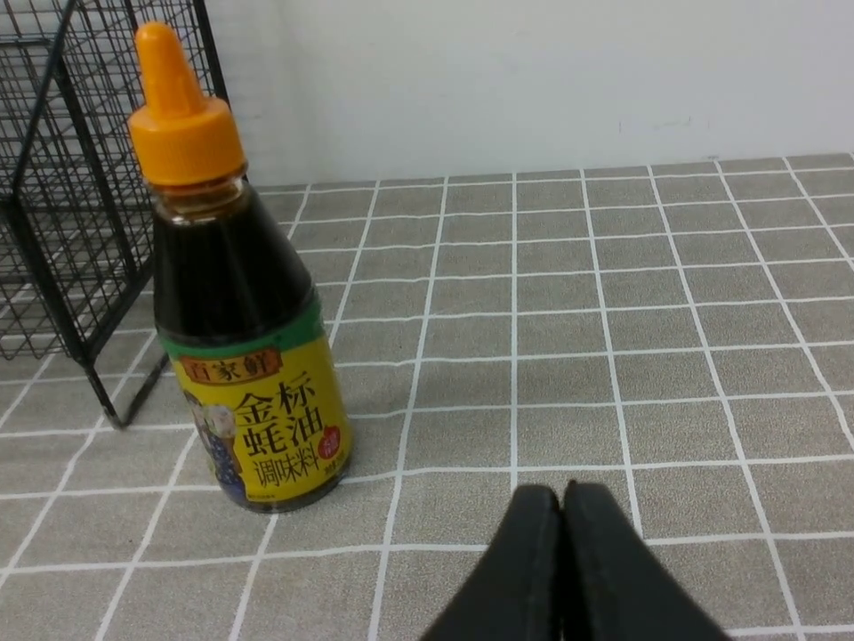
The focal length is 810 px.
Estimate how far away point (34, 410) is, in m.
0.38
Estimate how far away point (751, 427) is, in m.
0.35
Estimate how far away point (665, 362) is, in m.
0.39
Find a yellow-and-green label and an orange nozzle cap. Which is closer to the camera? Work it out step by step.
Yellow-and-green label: at (258, 384), depth ≈ 28.6 cm
Orange nozzle cap: at (183, 127), depth ≈ 24.5 cm
Depths: 24.5 < 28.6
Closer: orange nozzle cap
